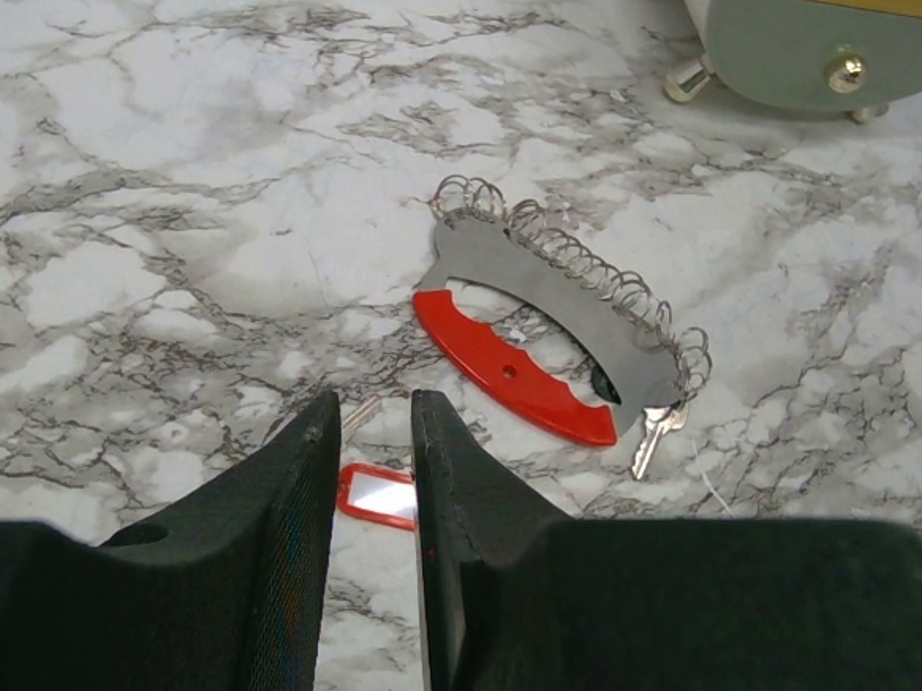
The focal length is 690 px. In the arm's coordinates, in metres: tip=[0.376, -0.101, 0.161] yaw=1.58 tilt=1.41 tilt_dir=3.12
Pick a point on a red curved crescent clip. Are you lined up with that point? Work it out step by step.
Red curved crescent clip: at (489, 359)
Going straight down, the gripper lands at: (311, 551)
Error right in the image ≈ 0.078 m
Error up in the image ≈ 0.089 m
Image right, in the arm's axes = (cos(yaw), sin(yaw)) = (cos(1.58), sin(1.58)) = (-0.009, 1.000)
Image up, in the arm's axes = (-sin(yaw), cos(yaw)) = (-1.000, -0.009)
Move = error right × image right + error up × image up = 0.078 × (-0.009, 1.000) + 0.089 × (-1.000, -0.009) = (-0.090, 0.077) m
New position = tip + move = (0.376, -0.101) + (-0.090, 0.077) = (0.286, -0.024) m
Distance to move = √((-0.090)² + 0.077²) = 0.118 m
Lined up (within 0.02 m)? 0.118 ≥ 0.02, so no
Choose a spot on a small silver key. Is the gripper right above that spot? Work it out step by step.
Small silver key: at (666, 421)
Going straight down, the gripper lands at: (311, 551)
Error right in the image ≈ 0.169 m
Error up in the image ≈ 0.067 m
Image right, in the arm's axes = (cos(yaw), sin(yaw)) = (cos(1.58), sin(1.58)) = (-0.009, 1.000)
Image up, in the arm's axes = (-sin(yaw), cos(yaw)) = (-1.000, -0.009)
Move = error right × image right + error up × image up = 0.169 × (-0.009, 1.000) + 0.067 × (-1.000, -0.009) = (-0.069, 0.168) m
New position = tip + move = (0.376, -0.101) + (-0.069, 0.168) = (0.307, 0.067) m
Distance to move = √((-0.069)² + 0.168²) = 0.182 m
Lined up (within 0.02 m)? 0.182 ≥ 0.02, so no
